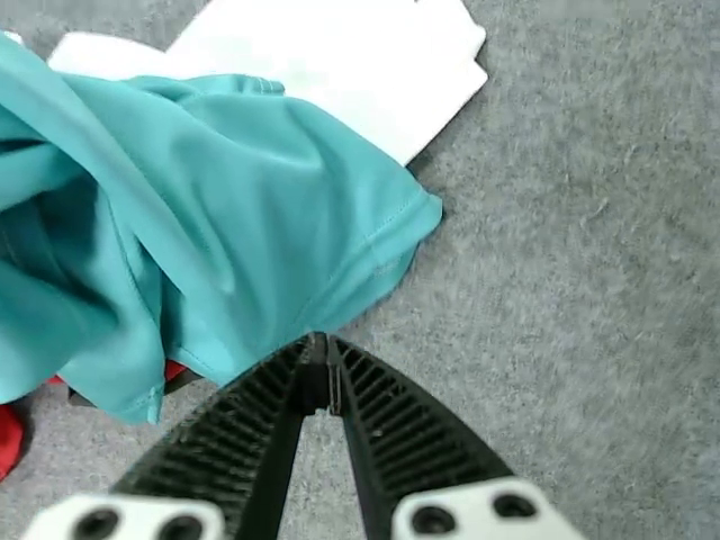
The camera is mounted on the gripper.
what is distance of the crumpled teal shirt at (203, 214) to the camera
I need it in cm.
17.8 centimetres
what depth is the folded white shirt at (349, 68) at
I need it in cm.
25.8 centimetres
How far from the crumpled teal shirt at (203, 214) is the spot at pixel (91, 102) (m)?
0.048 metres
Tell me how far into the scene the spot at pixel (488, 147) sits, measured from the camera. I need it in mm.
269 millimetres
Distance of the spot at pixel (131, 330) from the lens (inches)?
7.4 inches
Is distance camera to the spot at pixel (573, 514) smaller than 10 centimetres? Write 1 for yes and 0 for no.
0
